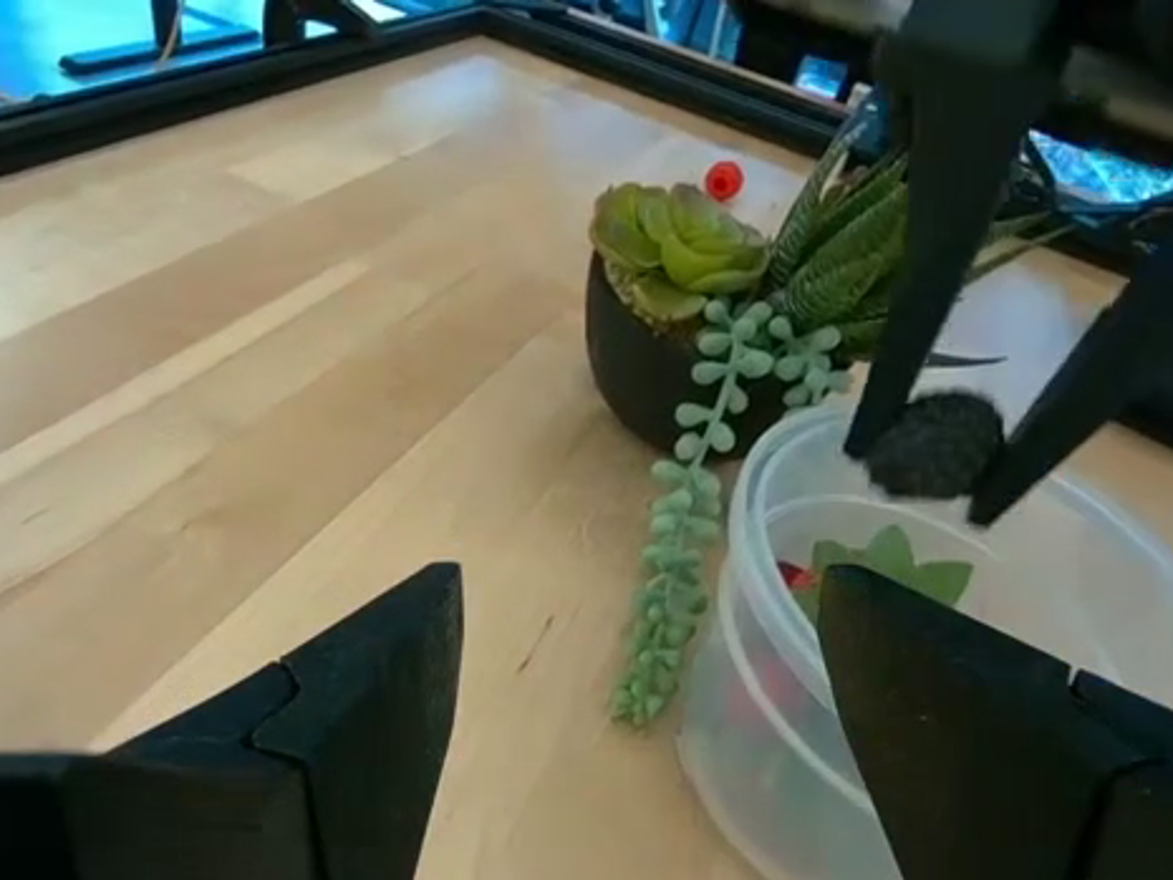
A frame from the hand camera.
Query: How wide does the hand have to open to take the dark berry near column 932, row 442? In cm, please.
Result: 1.9 cm
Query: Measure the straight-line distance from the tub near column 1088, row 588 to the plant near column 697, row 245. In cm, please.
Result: 15.2 cm
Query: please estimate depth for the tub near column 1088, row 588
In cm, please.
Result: 19.5 cm
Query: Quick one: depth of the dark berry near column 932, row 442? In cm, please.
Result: 16.4 cm
